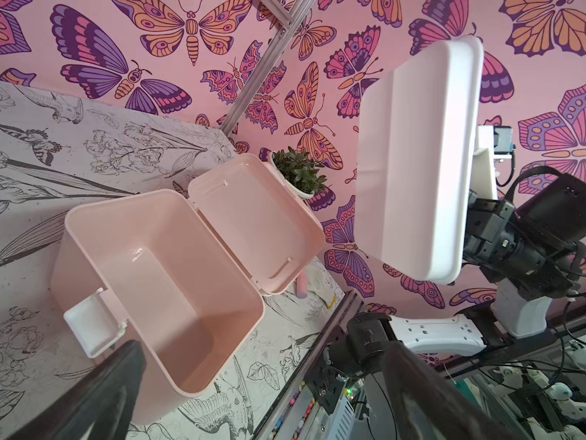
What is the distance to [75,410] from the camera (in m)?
0.058

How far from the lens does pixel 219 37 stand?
0.668m

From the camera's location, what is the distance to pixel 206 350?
36.9cm

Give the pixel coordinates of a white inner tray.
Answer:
[415, 151]

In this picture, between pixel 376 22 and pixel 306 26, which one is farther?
pixel 306 26

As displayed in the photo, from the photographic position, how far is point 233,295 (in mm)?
356

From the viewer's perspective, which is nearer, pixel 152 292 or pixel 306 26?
pixel 152 292

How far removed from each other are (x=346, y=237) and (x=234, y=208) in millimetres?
486

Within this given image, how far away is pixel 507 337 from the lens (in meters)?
0.509

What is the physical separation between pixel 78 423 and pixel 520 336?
2.049ft

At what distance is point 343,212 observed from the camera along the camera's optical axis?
31.73 inches

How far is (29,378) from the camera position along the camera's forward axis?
22.2 cm

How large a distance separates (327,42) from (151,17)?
492mm

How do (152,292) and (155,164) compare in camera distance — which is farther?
(155,164)

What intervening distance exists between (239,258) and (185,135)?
20.23 inches

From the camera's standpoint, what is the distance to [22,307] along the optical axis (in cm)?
24.6

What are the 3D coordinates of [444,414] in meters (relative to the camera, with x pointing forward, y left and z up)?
(0.070, -0.039, -0.047)

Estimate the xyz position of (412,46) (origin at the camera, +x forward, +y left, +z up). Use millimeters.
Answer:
(671, -305, 422)
